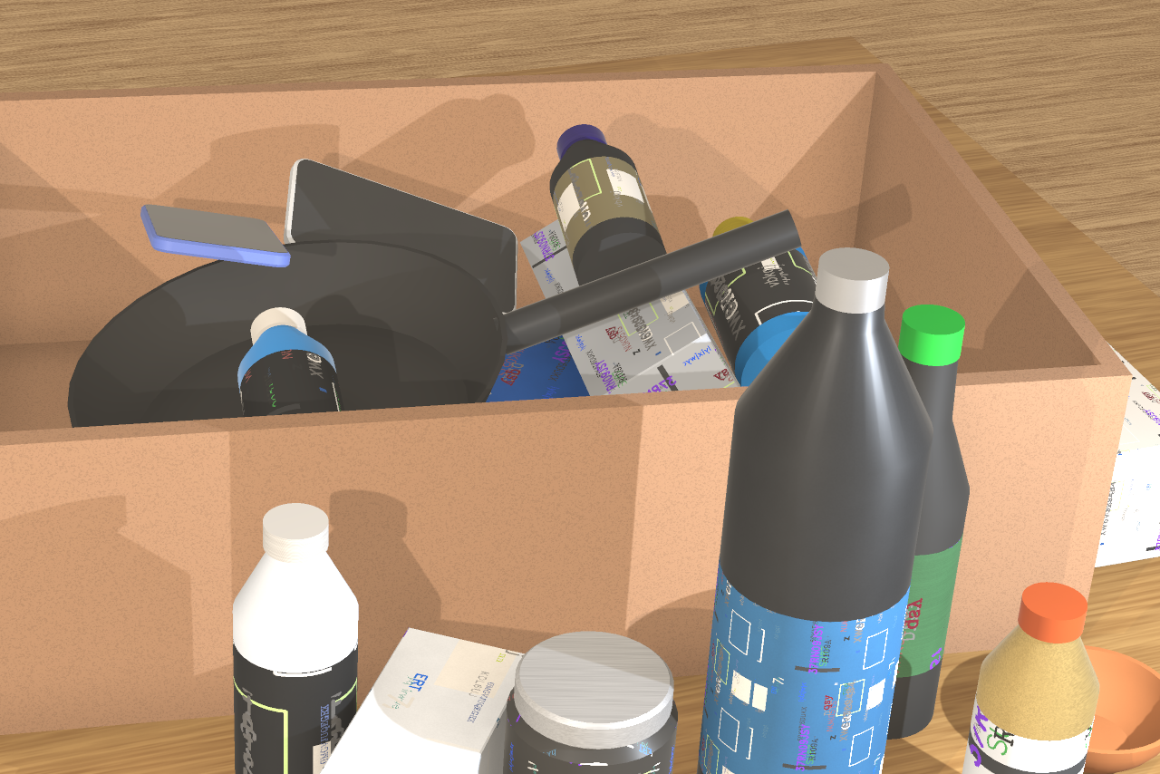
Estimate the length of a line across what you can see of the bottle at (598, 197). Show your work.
Physical size: about 5.1 cm
Edges: (556, 213), (641, 182)
Apparent size = sqrt((641 - 556)^2 + (213 - 182)^2) = 90 px
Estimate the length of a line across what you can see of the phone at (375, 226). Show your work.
Physical size: about 15.0 cm
Edges: (287, 198), (516, 272)
Apparent size = sqrt((516 - 287)^2 + (272 - 198)^2) = 241 px
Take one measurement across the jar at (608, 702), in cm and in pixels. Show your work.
Physical size: about 7.9 cm
Edges: (507, 702), (674, 702)
Apparent size = 674 - 507 = 167 px
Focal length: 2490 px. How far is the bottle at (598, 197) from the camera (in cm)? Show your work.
Depth = focal length * physical size / apparent size = 2490 * 5.1 / 90 = 141.1 cm
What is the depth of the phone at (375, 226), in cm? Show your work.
Depth = focal length * physical size / apparent size = 2490 * 15.0 / 241 = 155.0 cm
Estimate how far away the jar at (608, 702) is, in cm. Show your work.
Depth = focal length * physical size / apparent size = 2490 * 7.9 / 167 = 117.8 cm
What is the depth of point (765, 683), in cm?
112.7
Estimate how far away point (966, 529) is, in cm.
130.8
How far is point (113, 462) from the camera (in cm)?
117.7
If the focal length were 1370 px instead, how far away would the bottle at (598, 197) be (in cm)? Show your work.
Depth = focal length * physical size / apparent size = 1370 * 5.1 / 90 = 77.6 cm
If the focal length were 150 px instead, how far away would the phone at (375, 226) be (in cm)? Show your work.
Depth = focal length * physical size / apparent size = 150 * 15.0 / 241 = 9.3 cm
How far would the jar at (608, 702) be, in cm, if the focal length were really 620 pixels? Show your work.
Depth = focal length * physical size / apparent size = 620 * 7.9 / 167 = 29.3 cm
